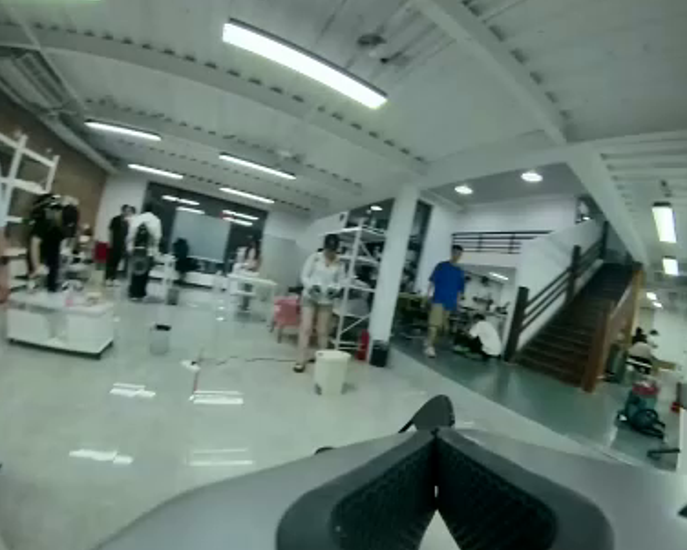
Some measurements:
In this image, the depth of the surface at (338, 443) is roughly 69.3 in.
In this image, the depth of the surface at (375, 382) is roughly 120.5 in.
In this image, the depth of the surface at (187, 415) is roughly 70.7 in.
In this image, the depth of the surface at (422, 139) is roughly 119.2 in.
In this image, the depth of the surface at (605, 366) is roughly 118.9 in.
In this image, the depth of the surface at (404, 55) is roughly 72.0 in.
